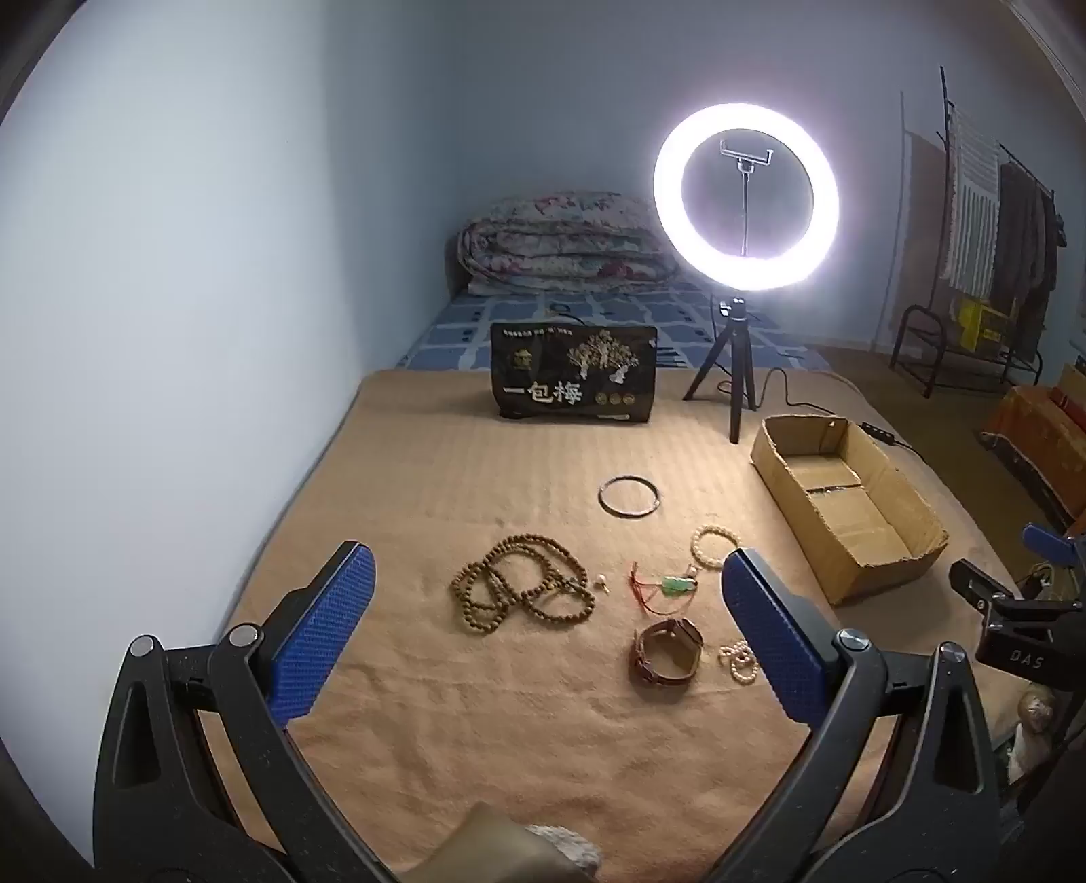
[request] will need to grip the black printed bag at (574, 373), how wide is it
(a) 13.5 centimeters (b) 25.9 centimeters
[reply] (a)
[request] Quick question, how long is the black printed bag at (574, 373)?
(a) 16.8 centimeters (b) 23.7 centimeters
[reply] (b)
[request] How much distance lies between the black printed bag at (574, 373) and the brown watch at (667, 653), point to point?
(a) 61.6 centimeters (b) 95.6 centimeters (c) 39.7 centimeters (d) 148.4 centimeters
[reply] (c)
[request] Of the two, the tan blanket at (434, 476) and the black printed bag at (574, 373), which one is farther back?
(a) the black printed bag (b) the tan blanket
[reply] (a)
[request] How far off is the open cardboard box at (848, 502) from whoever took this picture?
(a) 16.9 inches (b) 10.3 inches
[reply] (a)
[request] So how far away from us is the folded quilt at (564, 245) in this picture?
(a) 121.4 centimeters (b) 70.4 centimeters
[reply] (a)
